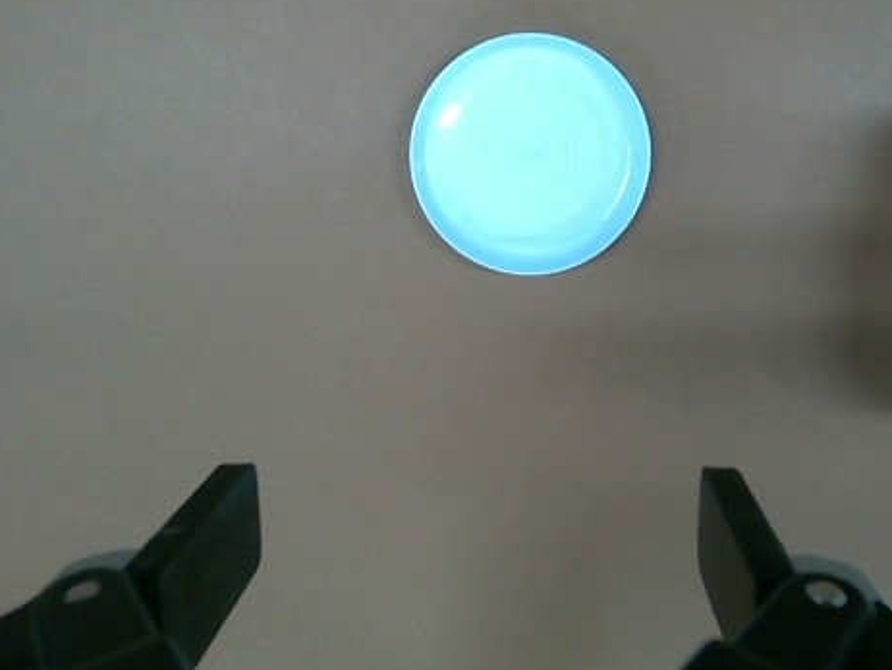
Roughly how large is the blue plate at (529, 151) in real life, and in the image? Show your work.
Real size ≈ 18.6 cm
Edge pixels: (446, 239), (615, 70)
Size in the image = √((615 - 446)² + (239 - 70)²) = 239 px
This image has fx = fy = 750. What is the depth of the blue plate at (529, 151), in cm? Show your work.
Depth = focal length · real size / size in the image = 750 · 18.6 / 239 = 58.4 cm
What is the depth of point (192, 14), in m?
0.581
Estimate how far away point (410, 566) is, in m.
0.629
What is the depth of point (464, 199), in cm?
59.1
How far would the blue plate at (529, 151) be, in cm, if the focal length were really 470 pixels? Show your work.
Depth = focal length · real size / size in the image = 470 · 18.6 / 239 = 36.6 cm
